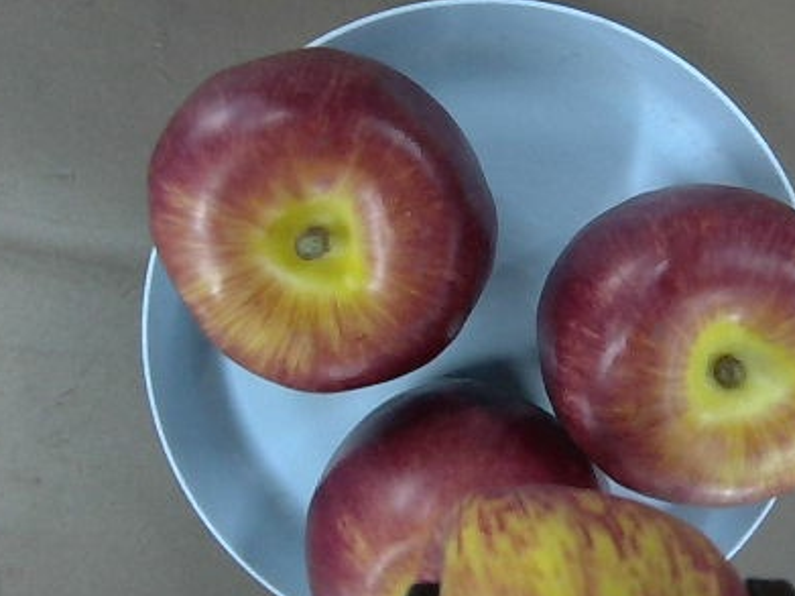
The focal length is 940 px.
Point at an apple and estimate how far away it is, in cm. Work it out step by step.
Position in the image: (324, 218)
Edge pixels: (261, 60), (384, 379)
Size in pixels = √((384 - 261)² + (379 - 60)²) = 342 px
Real size ≈ 7.3 cm
Distance = focal length × real size / size in pixels = 940 × 7.3 / 342 = 20.1 cm
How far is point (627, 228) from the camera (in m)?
0.213
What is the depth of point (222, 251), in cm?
19.5
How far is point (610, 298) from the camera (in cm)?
20.7
